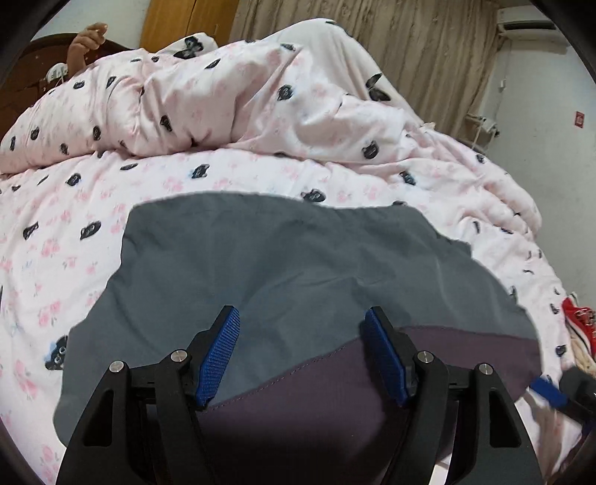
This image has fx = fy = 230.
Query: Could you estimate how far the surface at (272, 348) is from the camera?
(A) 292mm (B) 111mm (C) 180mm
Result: (B)
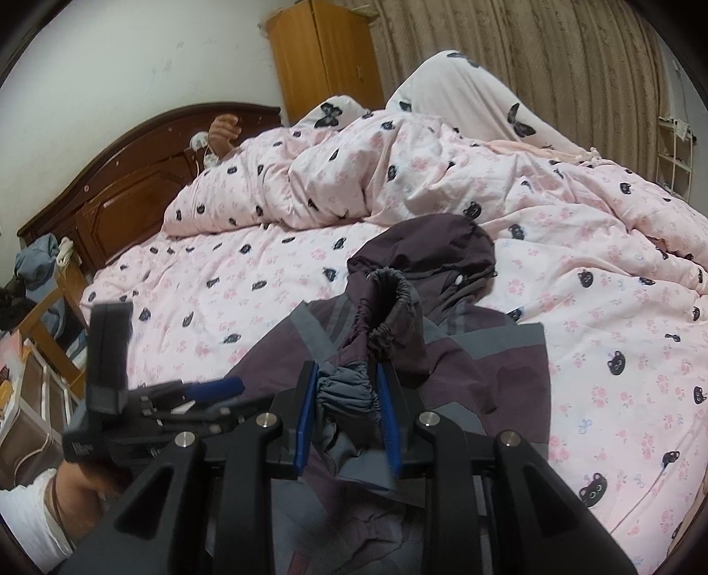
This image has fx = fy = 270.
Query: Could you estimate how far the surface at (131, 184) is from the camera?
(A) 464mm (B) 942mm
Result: (B)
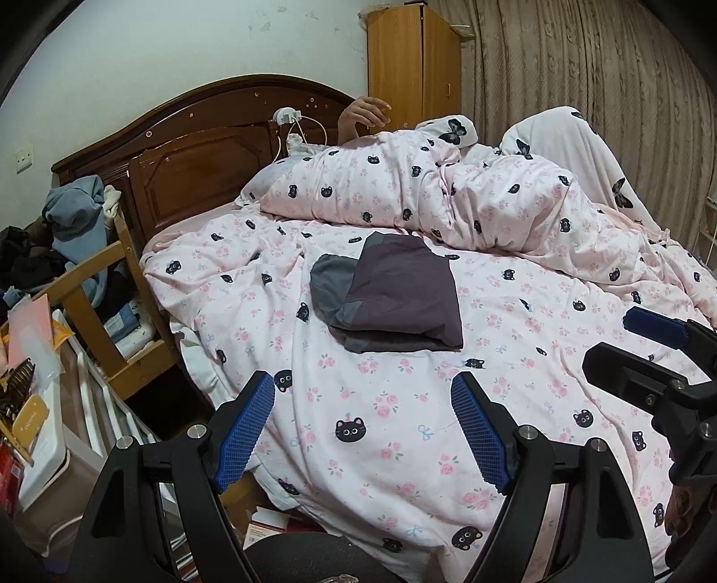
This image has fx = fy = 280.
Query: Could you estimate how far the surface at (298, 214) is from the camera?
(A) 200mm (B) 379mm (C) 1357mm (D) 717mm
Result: (D)
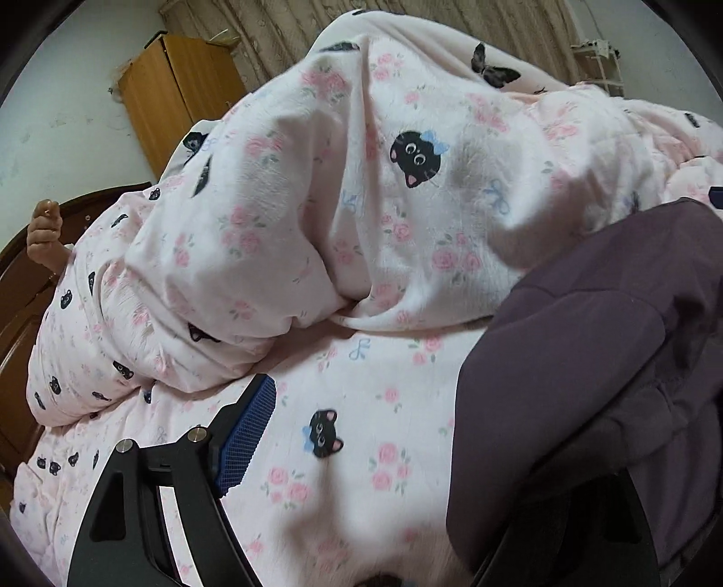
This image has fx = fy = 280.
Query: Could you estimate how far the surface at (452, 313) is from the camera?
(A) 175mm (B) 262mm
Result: (A)
